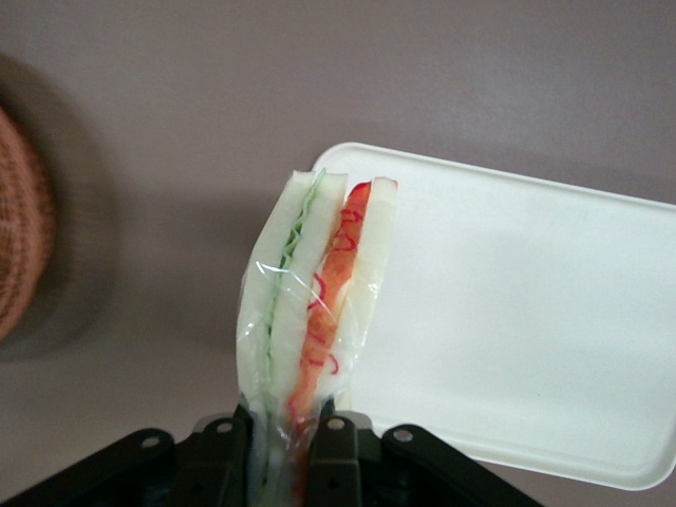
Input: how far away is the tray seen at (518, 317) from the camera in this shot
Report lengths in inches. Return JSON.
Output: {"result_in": 14.4}
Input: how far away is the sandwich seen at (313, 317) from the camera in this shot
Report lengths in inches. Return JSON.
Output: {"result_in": 5.3}
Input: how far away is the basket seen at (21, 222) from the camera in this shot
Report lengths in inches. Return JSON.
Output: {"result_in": 12.5}
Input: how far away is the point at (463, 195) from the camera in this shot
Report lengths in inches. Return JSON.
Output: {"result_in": 13.6}
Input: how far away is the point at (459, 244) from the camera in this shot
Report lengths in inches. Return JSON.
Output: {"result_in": 13.9}
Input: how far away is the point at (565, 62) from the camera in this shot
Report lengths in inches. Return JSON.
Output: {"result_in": 12.5}
